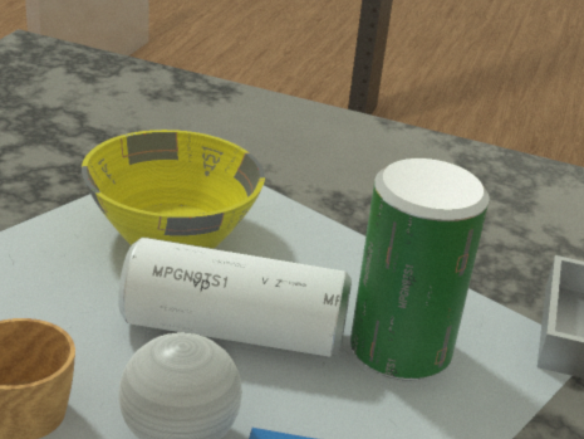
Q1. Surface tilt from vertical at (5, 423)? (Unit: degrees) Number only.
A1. 10

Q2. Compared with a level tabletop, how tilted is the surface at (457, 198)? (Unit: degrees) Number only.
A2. 0

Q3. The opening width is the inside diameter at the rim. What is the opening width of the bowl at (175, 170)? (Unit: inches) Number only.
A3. 4.5

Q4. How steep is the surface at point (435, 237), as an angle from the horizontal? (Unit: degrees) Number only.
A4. 90

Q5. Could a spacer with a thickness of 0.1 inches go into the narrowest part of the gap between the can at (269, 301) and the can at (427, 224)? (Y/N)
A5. Y

